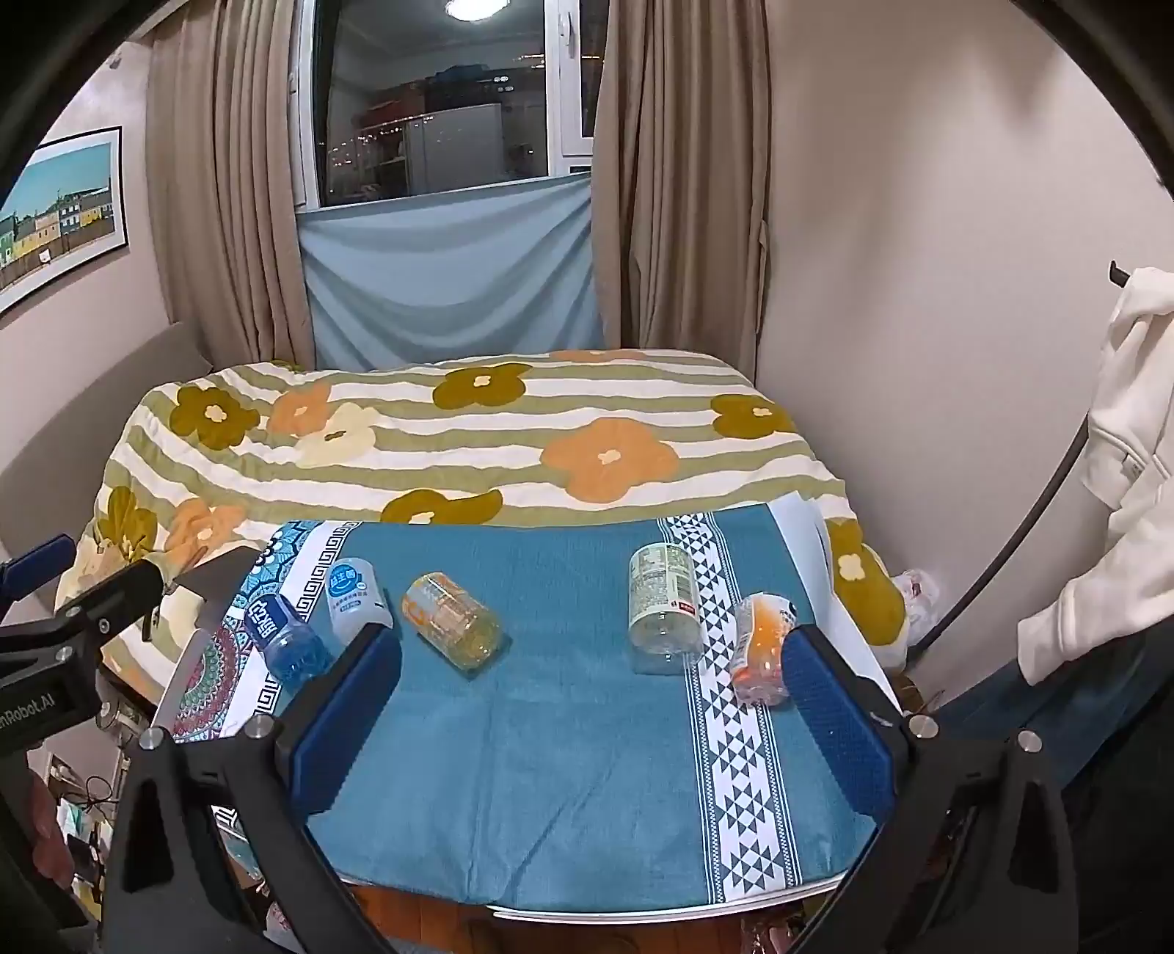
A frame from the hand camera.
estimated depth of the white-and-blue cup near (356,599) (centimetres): 36.7
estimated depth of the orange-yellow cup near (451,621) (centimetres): 35.6
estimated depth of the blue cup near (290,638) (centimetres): 32.9
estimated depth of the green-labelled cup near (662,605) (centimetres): 36.0
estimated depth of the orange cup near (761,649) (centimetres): 32.9
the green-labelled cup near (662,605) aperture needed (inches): 2.3
